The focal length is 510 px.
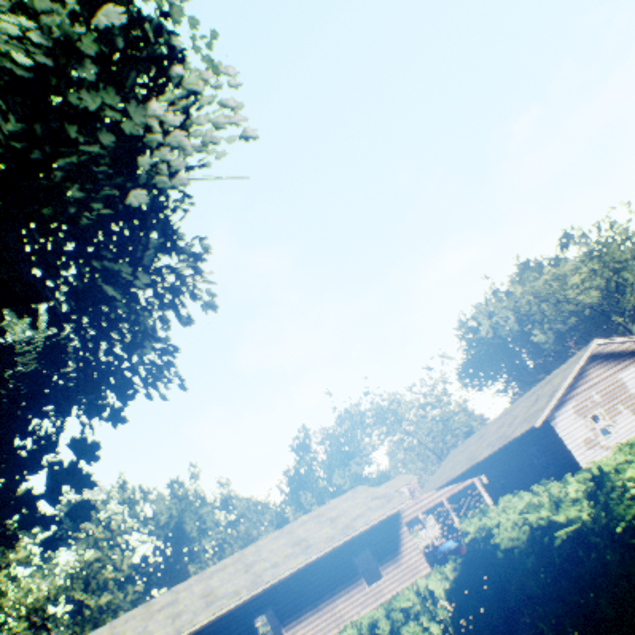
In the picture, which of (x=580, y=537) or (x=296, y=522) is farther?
(x=296, y=522)

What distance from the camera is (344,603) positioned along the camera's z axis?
2138 centimetres

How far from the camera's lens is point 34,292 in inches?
464

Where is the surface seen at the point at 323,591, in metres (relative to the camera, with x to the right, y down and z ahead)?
(0.32, 12.28, 21.56)

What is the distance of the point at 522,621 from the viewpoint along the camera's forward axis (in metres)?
12.6

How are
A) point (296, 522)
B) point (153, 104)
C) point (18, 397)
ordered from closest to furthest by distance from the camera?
1. point (153, 104)
2. point (18, 397)
3. point (296, 522)

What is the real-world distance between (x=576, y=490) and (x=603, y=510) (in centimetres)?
200

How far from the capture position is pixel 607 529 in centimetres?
524

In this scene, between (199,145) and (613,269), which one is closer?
(199,145)

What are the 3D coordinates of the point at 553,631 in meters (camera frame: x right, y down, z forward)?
(4.75, 6.32, 9.32)

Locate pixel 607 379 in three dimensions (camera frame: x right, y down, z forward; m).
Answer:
(15.69, 3.43, 26.24)

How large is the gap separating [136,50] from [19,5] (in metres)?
3.57

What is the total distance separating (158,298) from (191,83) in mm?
4375

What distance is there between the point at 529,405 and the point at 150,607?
22.9 metres

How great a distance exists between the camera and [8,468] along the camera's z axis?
1233 cm

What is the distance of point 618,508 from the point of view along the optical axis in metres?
5.16

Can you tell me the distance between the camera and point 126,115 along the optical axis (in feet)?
34.4

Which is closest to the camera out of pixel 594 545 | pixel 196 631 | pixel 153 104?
pixel 594 545

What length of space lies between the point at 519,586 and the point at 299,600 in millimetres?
13306

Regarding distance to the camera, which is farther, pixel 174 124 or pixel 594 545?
pixel 174 124

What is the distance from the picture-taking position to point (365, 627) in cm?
1208

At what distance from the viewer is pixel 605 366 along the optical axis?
26669 mm

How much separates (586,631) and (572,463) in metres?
18.6
